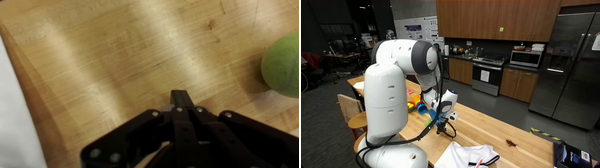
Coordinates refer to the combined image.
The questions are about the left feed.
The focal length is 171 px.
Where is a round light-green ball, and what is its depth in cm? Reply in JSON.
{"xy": [283, 66], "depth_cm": 15.5}
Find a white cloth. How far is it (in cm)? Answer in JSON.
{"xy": [16, 121], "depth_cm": 15.4}
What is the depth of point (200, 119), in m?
0.11
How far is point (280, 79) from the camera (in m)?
0.16
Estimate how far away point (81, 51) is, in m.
0.18
